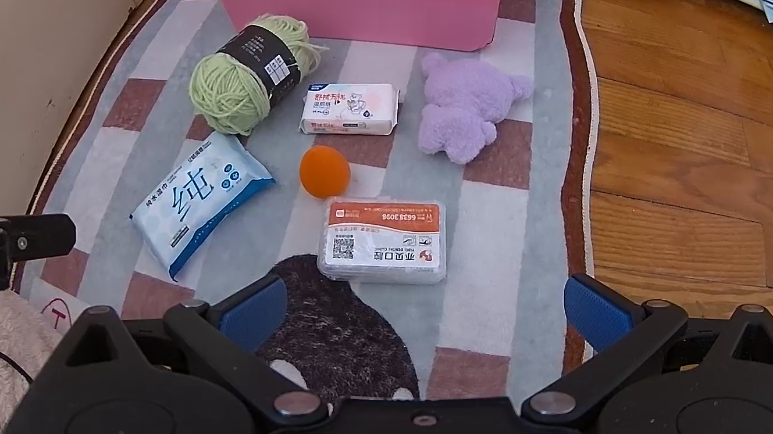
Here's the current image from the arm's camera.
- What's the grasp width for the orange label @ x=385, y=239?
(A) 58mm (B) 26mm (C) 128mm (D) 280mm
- A
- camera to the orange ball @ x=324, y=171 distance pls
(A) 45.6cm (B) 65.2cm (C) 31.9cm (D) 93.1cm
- C
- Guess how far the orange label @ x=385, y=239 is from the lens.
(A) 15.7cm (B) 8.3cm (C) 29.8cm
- C
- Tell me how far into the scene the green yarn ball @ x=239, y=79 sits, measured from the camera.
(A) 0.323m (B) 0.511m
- A
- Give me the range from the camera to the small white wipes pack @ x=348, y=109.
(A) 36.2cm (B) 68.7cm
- A
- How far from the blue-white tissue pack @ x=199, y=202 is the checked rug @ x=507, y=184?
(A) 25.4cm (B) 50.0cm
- A
